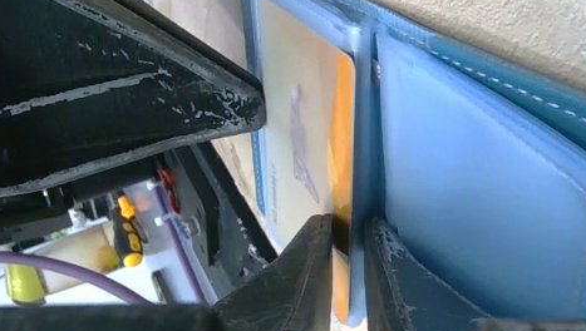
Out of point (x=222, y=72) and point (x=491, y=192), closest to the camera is point (x=491, y=192).
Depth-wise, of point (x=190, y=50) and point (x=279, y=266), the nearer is point (x=279, y=266).
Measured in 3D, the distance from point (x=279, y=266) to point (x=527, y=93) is five centimetres.
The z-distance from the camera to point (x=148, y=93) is sixteen centimetres.
